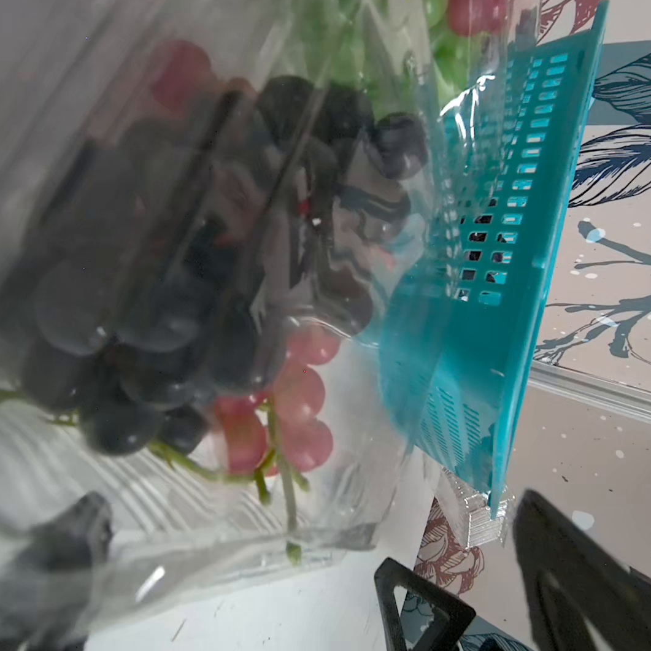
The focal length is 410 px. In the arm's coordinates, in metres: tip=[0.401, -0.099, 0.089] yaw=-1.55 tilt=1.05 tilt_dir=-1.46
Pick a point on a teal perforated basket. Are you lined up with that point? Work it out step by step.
Teal perforated basket: pixel (514, 125)
Where the gripper would land if it went straight down: (110, 403)
Offset right in the image ≈ 0.205 m
Offset up in the image ≈ 0.068 m
Image right, in the arm's axes = (cos(yaw), sin(yaw)) = (cos(-1.55), sin(-1.55)) = (0.021, -1.000)
Image up, in the arm's axes = (-sin(yaw), cos(yaw)) = (1.000, 0.021)
Move = offset right * image right + offset up * image up = 0.205 * (0.021, -1.000) + 0.068 * (1.000, 0.021) = (0.072, -0.204) m
Goal = tip + move = (0.401, -0.099) + (0.072, -0.204) = (0.473, -0.303) m
Distance to move = sqrt(0.072^2 + (-0.204)^2) = 0.216 m
Lined up (within 0.02 m)? 0.216 >= 0.02, so no
